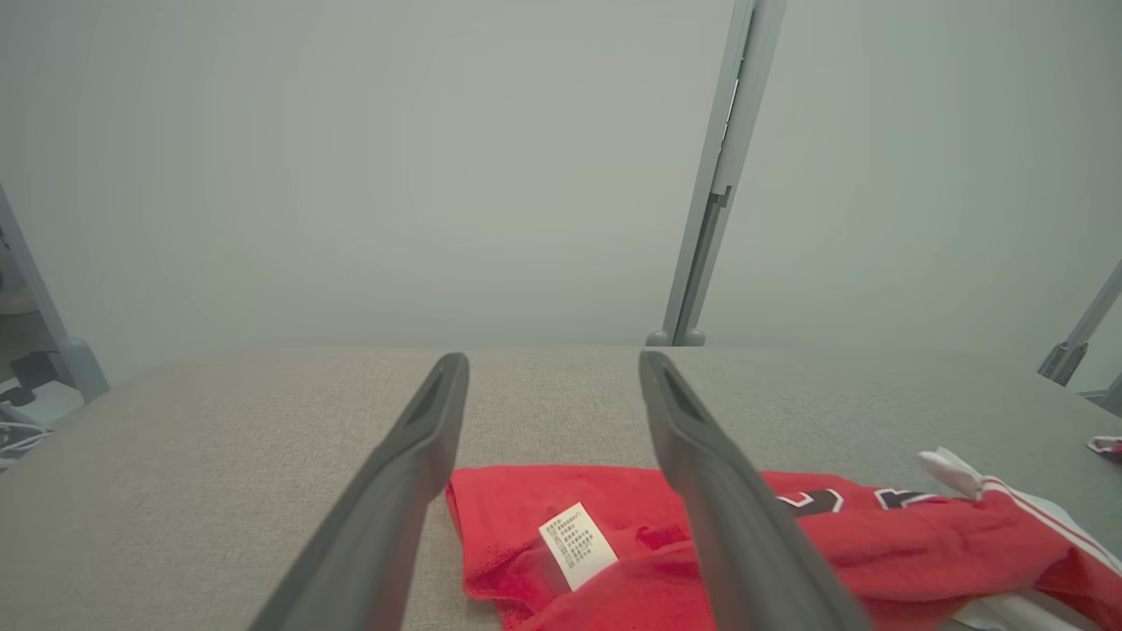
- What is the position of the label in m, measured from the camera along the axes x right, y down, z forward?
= 0.009, 0.098, 0.200
